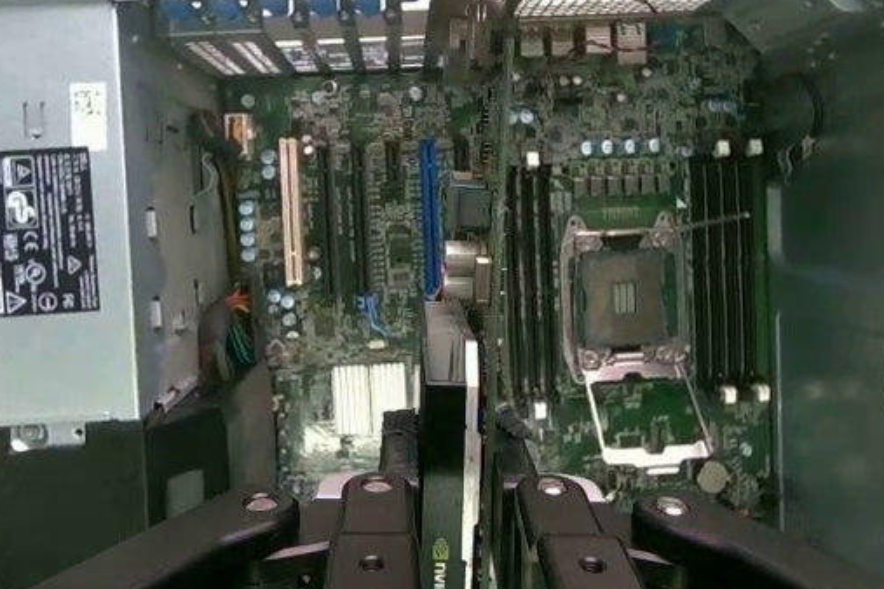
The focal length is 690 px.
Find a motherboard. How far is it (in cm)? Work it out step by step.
Position in the image: (632, 354)
Opposite edges: (245, 286), (763, 265)
Size in pixels = √((763 − 245)² + (286 − 265)²) = 518 px
Actual size ≈ 31.3 cm
Distance = focal length × actual size / size in pixels = 690 × 31.3 / 518 = 41.7 cm
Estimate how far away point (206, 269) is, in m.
0.37
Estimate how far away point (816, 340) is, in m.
0.38
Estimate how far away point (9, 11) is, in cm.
26.1
